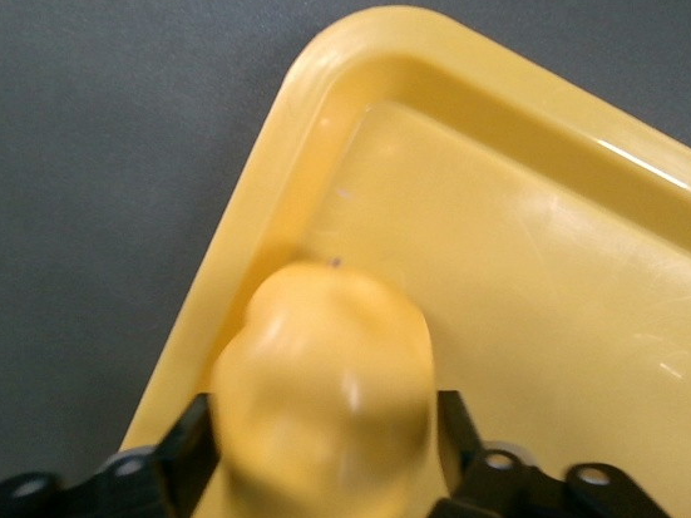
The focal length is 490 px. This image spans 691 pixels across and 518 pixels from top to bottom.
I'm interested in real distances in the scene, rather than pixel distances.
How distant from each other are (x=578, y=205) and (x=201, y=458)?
154 mm

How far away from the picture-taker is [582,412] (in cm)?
19.1

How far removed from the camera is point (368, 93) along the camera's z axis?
0.537 ft

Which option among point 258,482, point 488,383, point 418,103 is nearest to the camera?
point 258,482

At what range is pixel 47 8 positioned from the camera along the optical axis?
0.562 feet

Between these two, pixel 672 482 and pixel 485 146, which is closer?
pixel 485 146

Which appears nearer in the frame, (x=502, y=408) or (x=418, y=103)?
(x=418, y=103)

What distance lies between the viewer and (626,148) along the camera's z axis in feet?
0.48

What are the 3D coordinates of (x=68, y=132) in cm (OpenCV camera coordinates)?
(-10.1, -4.6, 17.9)

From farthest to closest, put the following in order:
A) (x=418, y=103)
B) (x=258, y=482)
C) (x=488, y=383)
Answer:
(x=488, y=383), (x=418, y=103), (x=258, y=482)

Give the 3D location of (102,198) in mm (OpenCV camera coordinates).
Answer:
(-91, -23, 183)

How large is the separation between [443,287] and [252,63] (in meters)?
0.11

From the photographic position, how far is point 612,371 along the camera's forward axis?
0.19 metres

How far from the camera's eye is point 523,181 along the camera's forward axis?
0.579ft

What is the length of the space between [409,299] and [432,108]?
0.07 meters

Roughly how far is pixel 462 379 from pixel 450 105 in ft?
0.34

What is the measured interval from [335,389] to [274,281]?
3.8 centimetres

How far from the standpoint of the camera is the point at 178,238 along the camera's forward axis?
0.18 m

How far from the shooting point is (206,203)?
182 millimetres

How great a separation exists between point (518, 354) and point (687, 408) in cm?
7.4

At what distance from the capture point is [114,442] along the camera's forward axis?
7.86 inches

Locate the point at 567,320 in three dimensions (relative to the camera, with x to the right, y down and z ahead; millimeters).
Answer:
(86, 24, 185)

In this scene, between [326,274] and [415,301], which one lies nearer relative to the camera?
[326,274]
